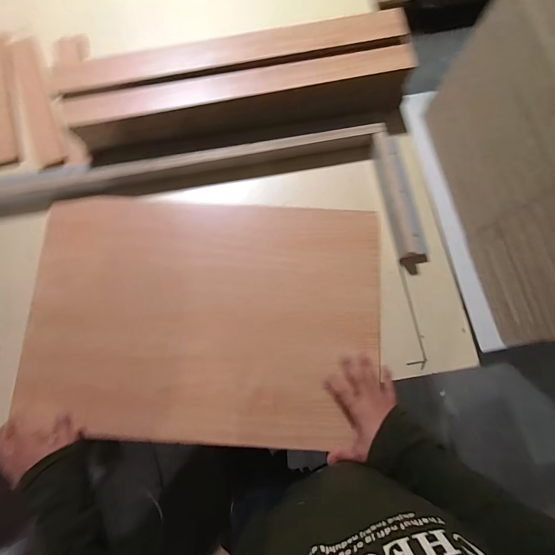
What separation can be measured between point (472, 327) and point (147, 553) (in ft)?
4.519

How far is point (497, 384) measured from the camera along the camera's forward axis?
1369 millimetres

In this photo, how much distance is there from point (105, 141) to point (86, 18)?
322 millimetres

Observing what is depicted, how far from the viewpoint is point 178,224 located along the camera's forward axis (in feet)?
1.803

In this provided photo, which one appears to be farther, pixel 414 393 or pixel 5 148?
pixel 414 393

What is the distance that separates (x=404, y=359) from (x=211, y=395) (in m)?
0.321

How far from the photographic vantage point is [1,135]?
589 millimetres

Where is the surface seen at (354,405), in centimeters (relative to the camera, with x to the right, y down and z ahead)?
(11.4, 19.1, 49.2)

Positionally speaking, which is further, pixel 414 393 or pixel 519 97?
pixel 414 393

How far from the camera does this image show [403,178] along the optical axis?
578 millimetres

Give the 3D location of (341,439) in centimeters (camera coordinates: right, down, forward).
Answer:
(9.7, 24.7, 50.5)

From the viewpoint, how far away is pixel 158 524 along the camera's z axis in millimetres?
1101

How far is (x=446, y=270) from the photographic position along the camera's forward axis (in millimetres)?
585

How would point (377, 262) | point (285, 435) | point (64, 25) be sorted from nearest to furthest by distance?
1. point (285, 435)
2. point (377, 262)
3. point (64, 25)

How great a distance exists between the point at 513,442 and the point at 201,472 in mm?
1212

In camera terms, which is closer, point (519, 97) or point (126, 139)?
point (126, 139)

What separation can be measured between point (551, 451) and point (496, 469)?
0.245 meters

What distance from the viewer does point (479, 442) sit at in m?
1.295

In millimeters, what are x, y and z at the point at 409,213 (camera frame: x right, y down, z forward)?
(226, -111, 568)

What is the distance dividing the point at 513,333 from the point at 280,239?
107.9cm

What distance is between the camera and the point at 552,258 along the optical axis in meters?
0.970

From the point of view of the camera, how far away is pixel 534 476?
4.231 ft

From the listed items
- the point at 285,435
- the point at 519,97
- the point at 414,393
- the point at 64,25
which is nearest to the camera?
the point at 285,435
